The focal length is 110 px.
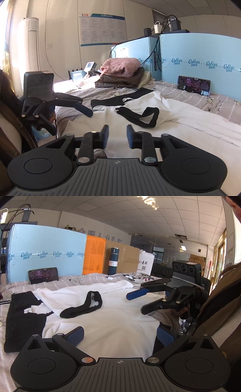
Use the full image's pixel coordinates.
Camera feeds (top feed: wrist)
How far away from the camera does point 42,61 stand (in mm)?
1639

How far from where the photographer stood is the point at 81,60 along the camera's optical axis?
81.96 inches

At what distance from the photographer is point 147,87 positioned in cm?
53.5

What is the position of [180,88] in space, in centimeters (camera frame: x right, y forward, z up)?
(29.1, 45.7, 5.7)

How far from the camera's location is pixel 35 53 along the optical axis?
1.230 metres

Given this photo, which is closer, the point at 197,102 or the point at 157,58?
the point at 197,102

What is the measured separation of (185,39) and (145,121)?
431 millimetres

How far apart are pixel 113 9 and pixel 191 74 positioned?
2693 mm

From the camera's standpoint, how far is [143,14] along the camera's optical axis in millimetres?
2543

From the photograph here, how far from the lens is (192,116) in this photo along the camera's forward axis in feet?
0.700

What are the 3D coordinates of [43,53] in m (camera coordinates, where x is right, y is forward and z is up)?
(-1.341, 1.624, 0.863)

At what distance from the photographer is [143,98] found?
1.130 ft

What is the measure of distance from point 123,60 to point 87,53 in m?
1.819

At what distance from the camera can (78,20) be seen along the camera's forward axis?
1.793 m

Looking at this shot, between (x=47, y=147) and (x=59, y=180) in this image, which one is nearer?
(x=59, y=180)

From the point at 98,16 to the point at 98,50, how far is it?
0.853 m

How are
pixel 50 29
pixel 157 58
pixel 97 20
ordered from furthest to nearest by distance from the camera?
pixel 97 20
pixel 50 29
pixel 157 58
